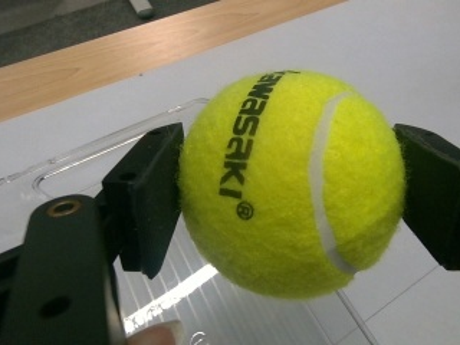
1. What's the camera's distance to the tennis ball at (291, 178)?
Approx. 7.6 centimeters.
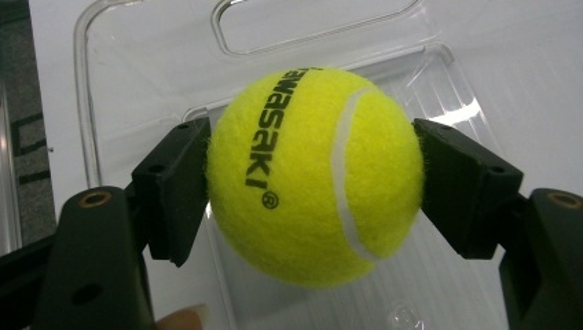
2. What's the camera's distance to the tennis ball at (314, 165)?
Approx. 7.7 centimeters.
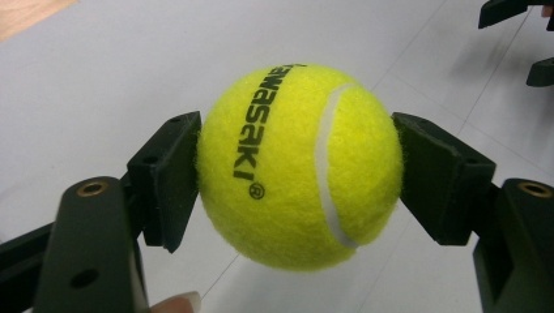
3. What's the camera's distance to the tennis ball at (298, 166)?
Approx. 7.6 centimeters.
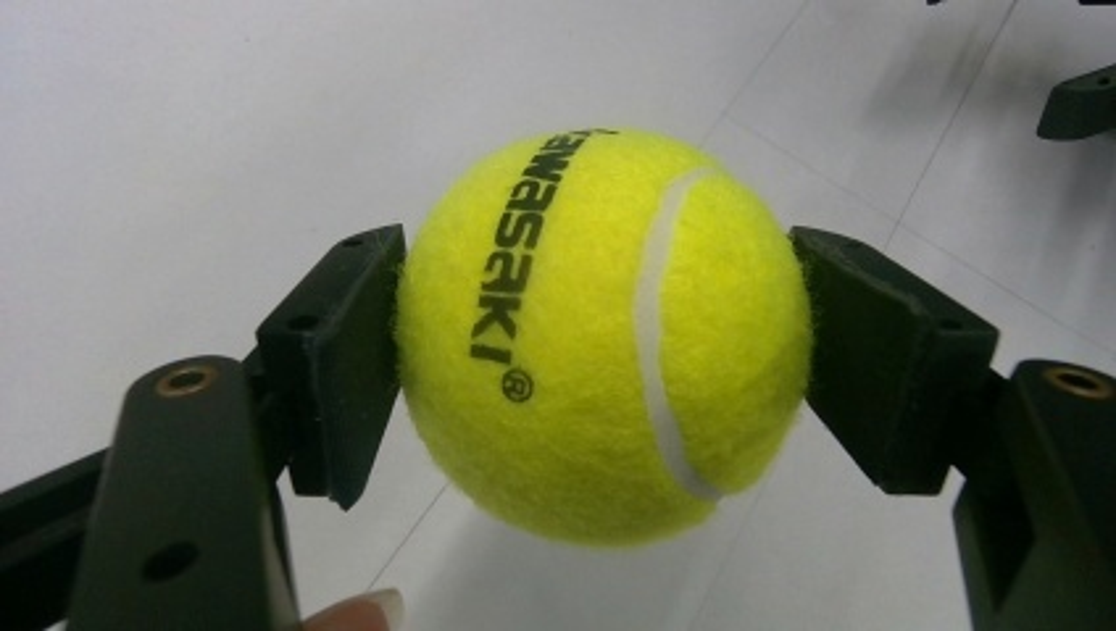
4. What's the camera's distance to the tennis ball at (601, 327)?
Approx. 7.6 centimeters.
